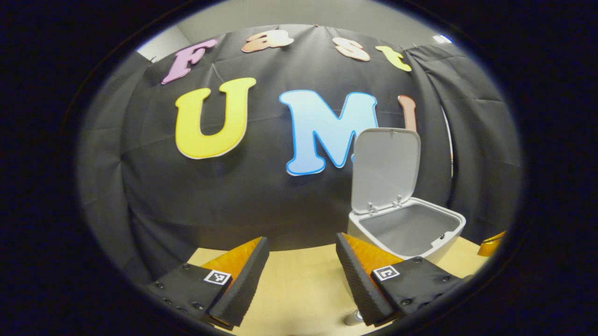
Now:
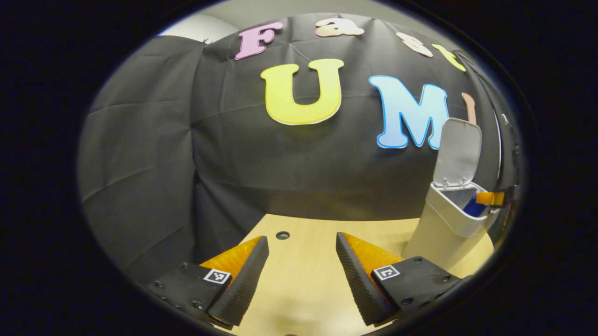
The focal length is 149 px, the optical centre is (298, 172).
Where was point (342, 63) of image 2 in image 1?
[254, 82]
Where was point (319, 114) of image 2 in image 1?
[223, 144]
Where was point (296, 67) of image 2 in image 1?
[208, 91]
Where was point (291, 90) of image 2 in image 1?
[199, 119]
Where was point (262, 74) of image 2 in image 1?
[177, 102]
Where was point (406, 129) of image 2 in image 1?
[322, 150]
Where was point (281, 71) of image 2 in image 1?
[193, 97]
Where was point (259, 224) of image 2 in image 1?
[193, 257]
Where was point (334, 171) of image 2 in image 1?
[246, 204]
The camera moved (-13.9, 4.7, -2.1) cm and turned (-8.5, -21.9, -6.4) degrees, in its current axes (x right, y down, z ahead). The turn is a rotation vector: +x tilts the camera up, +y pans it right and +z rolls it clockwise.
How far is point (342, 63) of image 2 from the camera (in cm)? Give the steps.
Match in image 1: (254, 82)
Lens distortion: too large to triangulate
Depth by eye ≈ 46.7 cm
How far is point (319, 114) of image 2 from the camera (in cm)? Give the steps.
Match in image 1: (223, 144)
Lens distortion: too large to triangulate
Depth by eye ≈ 54.6 cm
